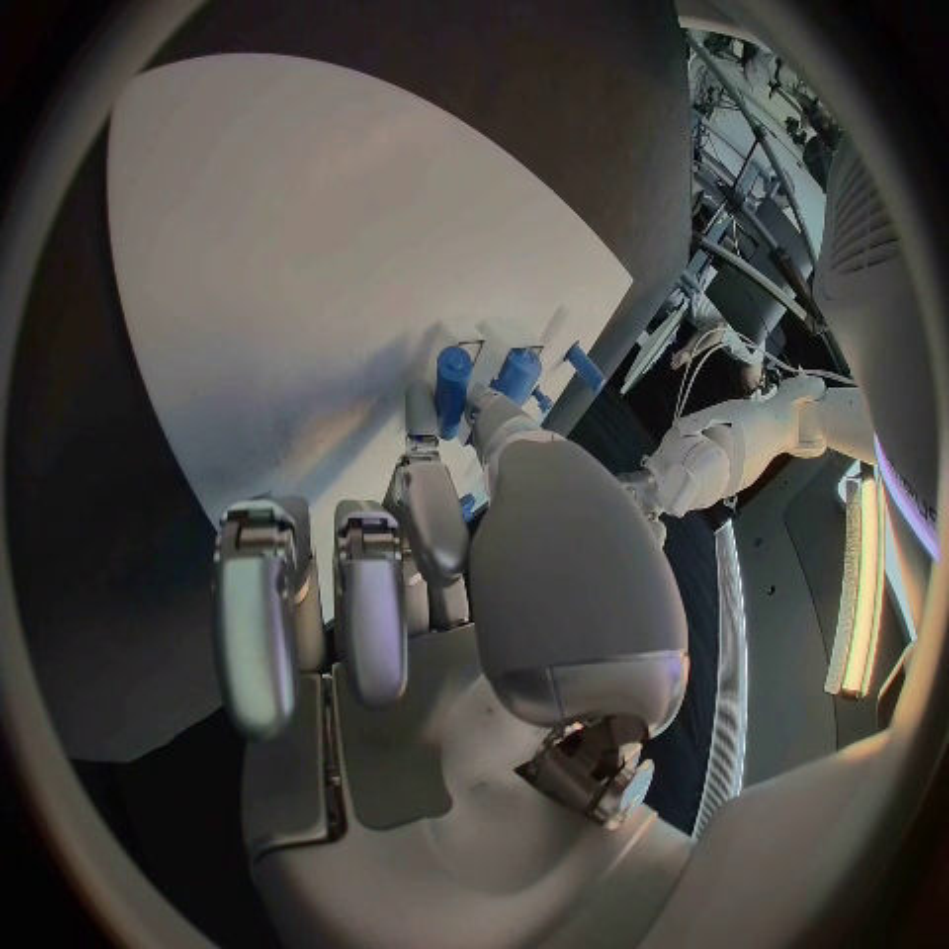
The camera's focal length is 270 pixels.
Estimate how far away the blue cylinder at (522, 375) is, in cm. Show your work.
True size ≈ 2.1 cm
Edges: (502, 364), (535, 383)
Size in the image = √((535 - 502)² + (383 - 364)²) = 38 px
Depth = focal length × true size / size in the image = 270 × 2.1 / 38 = 14.9 cm
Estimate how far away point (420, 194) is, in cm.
6.7
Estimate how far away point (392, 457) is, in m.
0.16
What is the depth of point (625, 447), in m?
1.92
